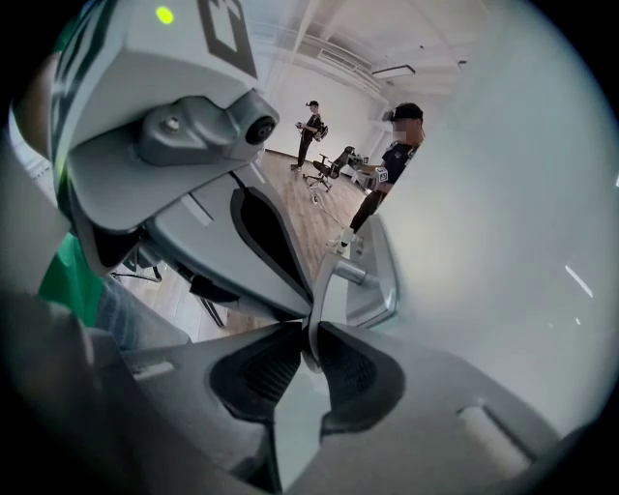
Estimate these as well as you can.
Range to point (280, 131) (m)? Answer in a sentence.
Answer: Point (280, 131) has a depth from the camera of 3.30 m.
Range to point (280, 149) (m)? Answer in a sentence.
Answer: Point (280, 149) has a depth from the camera of 3.59 m.
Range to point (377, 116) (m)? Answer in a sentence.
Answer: Point (377, 116) has a depth from the camera of 3.36 m.
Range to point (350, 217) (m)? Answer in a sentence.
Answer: Point (350, 217) has a depth from the camera of 2.74 m.
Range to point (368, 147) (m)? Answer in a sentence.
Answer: Point (368, 147) has a depth from the camera of 3.95 m.
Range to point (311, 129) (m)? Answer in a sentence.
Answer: Point (311, 129) has a depth from the camera of 3.15 m.
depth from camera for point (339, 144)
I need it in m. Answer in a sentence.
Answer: The depth of point (339, 144) is 3.84 m.
